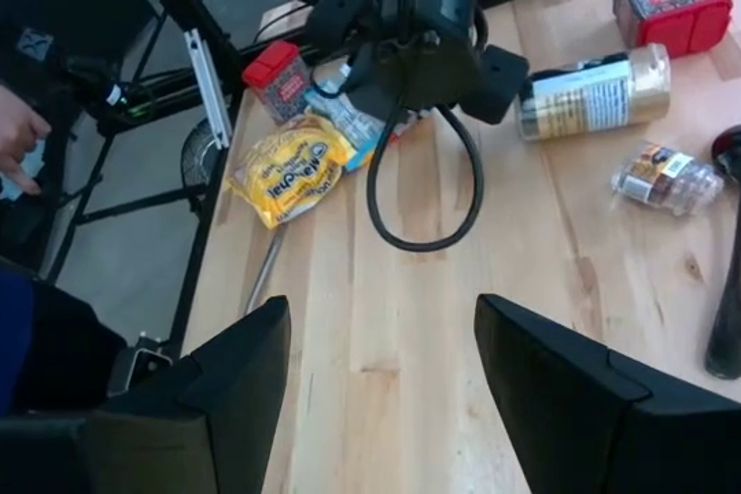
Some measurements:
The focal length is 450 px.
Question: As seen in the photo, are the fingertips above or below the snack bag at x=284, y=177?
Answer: Below

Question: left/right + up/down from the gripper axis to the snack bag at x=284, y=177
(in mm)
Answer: Left 79 mm, down 41 mm

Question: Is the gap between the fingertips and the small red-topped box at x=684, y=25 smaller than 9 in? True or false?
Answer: False

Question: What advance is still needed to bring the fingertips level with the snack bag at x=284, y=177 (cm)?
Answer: 36 cm

